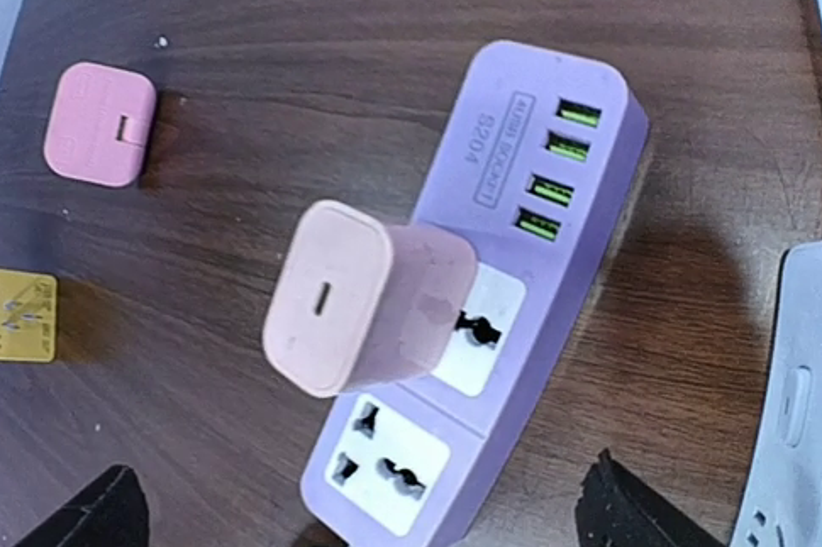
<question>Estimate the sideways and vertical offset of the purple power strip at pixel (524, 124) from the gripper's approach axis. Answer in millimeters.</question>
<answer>right 44mm, up 45mm</answer>
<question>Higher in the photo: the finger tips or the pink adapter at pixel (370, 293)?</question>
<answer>the pink adapter at pixel (370, 293)</answer>
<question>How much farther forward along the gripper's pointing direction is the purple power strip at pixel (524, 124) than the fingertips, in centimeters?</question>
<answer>8.2cm</answer>
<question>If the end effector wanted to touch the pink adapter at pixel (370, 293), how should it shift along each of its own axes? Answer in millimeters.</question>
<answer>right 2mm, up 21mm, forward 38mm</answer>
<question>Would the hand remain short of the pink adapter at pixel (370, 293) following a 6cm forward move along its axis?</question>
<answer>no</answer>
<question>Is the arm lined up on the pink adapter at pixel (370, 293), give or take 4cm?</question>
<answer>yes</answer>
